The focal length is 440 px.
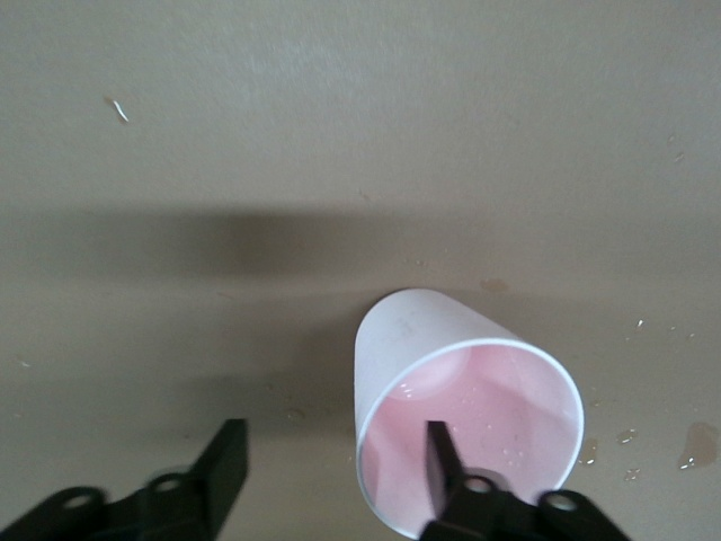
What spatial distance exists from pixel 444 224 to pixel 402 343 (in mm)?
76

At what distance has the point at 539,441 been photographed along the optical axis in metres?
0.163

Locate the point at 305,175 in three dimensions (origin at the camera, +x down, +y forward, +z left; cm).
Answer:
(-4.3, 18.6, 2.5)

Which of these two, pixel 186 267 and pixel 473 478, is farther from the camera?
pixel 186 267

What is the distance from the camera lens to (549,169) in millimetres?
202

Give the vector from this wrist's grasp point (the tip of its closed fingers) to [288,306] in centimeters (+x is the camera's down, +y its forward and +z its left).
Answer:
(-4.8, 3.7, 2.4)

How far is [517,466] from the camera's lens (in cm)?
16.6

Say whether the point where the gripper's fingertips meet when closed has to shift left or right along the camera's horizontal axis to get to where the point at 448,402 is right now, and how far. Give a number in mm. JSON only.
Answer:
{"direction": "right", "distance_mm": 51}

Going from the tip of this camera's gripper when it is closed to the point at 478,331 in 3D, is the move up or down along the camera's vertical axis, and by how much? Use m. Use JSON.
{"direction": "up", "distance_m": 0.044}

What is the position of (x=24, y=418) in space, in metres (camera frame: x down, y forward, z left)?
(0.065, 0.196, 0.154)

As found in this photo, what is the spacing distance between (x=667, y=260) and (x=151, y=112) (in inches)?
10.04

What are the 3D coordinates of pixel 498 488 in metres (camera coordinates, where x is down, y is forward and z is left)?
(0.055, 0.112, -0.035)

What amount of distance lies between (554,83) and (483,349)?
0.123 m

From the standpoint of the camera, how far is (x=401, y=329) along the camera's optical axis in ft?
0.521

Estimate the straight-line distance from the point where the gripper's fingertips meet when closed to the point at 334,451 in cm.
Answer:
7.0

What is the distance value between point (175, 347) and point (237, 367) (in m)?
0.029

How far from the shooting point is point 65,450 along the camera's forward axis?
0.668ft

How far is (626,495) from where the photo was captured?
270 millimetres

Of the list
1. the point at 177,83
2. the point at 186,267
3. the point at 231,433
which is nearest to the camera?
the point at 231,433

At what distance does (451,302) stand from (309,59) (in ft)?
0.385

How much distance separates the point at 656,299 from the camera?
232mm

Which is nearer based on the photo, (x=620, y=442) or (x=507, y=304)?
(x=507, y=304)

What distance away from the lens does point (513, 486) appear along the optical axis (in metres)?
0.162

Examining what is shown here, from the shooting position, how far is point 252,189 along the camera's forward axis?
0.605 ft

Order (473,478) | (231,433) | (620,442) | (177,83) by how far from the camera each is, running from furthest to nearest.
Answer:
(620,442) → (177,83) → (231,433) → (473,478)

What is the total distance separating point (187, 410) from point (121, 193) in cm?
10.4

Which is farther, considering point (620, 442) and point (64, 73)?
point (620, 442)
